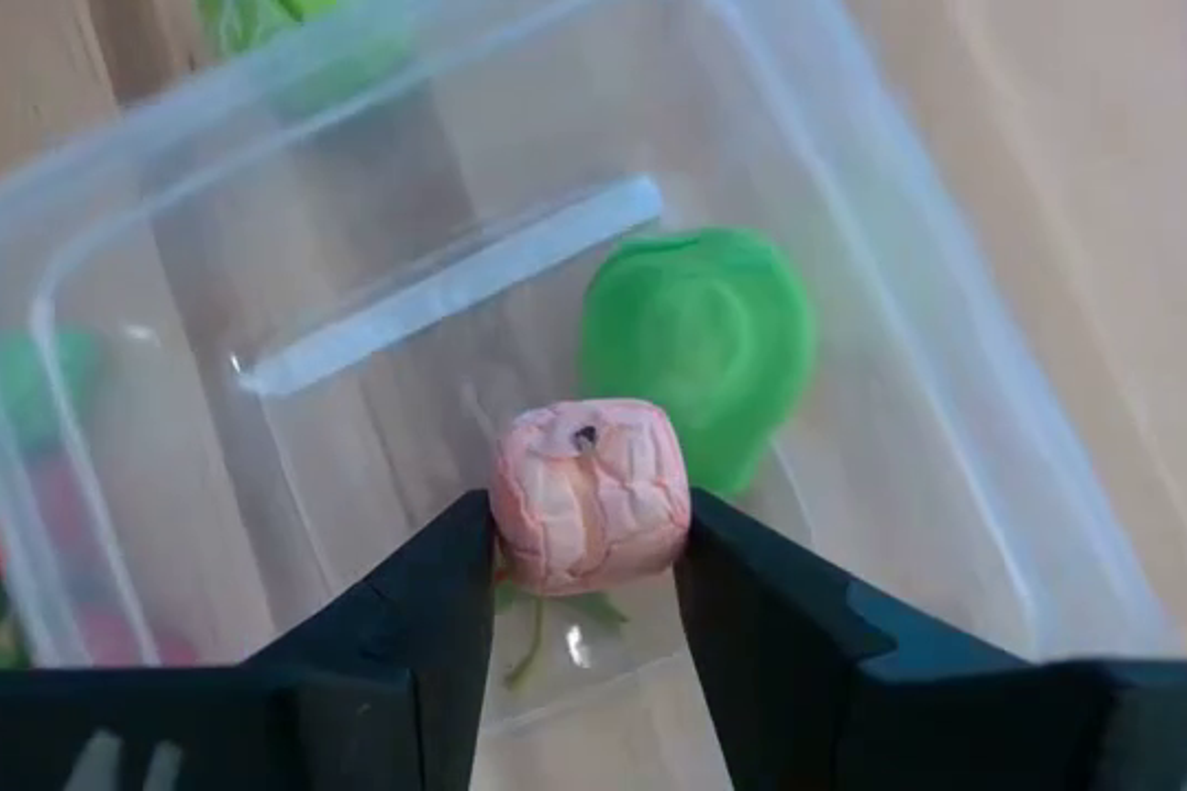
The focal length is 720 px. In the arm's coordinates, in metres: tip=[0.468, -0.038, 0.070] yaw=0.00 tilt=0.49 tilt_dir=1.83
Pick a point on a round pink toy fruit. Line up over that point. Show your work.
Round pink toy fruit: pixel (588, 464)
Where the gripper would land: (594, 517)
Error right in the picture ≈ 0.000 m
Error up in the picture ≈ 0.007 m
Picture right, in the arm's axes = (cos(yaw), sin(yaw)) = (cos(0.00), sin(0.00)) = (1.000, 0.000)
Picture up, in the arm's axes = (-sin(yaw), cos(yaw)) = (0.000, 1.000)
Move = error right * picture right + error up * picture up = 0.000 * (1.000, 0.000) + 0.007 * (0.000, 1.000) = (0.000, 0.007) m
Target = tip + move = (0.468, -0.038) + (0.000, 0.007) = (0.468, -0.031) m
Length of the move = sqrt(0.000^2 + 0.007^2) = 0.007 m
Lined up before the move (within 0.02 m)? 0.007 < 0.02, so yes
